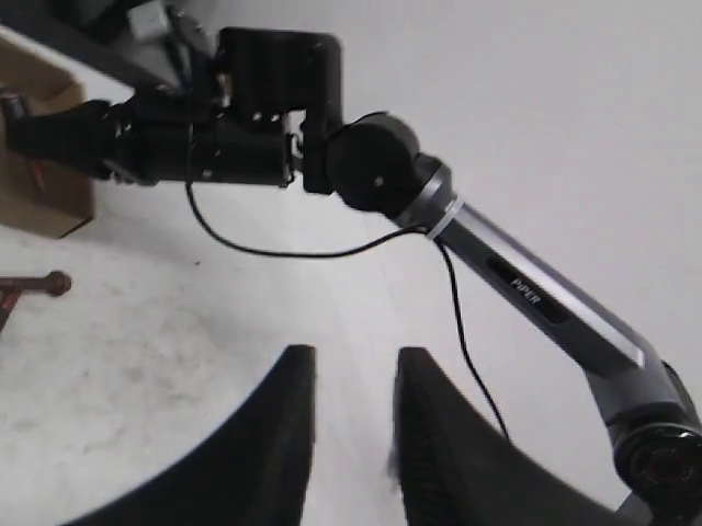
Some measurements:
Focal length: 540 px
Please determine whether the point at (98,353) is closer to the camera than the point at (409,55). Answer yes or no.
yes
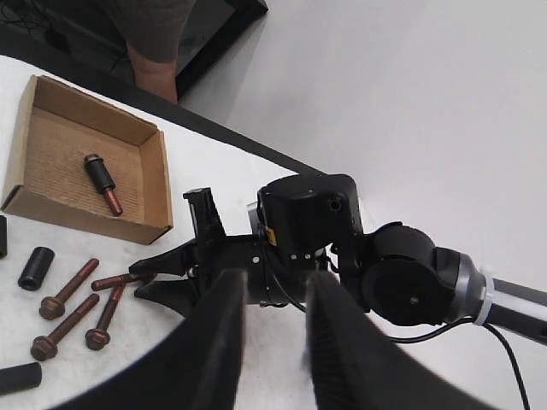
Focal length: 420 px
Please determine whether the point at (513,201) is closer to the camera than the point at (332,385). Answer yes or no.
no
